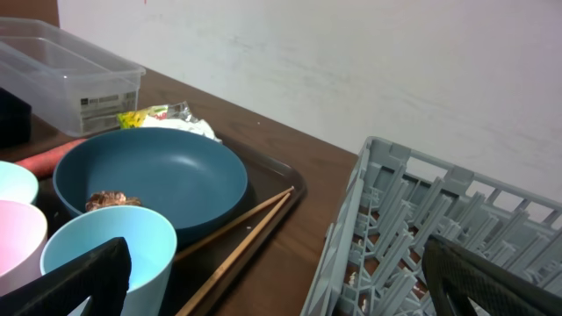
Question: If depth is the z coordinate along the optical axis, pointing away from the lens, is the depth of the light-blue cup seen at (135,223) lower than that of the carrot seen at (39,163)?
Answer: yes

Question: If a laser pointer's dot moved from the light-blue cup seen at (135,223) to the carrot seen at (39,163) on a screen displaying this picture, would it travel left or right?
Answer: left

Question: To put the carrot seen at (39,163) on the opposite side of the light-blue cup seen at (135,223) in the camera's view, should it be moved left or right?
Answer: right

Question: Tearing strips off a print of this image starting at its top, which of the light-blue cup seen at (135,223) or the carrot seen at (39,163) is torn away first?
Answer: the carrot

